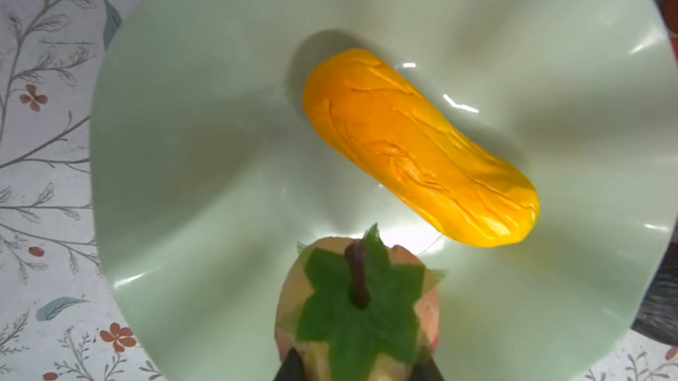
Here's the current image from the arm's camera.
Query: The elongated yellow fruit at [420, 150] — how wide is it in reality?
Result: ~38 mm
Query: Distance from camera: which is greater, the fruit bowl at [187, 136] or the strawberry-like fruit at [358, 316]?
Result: the fruit bowl
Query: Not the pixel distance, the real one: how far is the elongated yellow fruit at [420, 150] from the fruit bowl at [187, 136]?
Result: ~96 mm
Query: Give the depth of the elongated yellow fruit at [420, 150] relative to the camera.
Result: ~141 mm
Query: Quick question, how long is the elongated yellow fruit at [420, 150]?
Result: ~116 mm
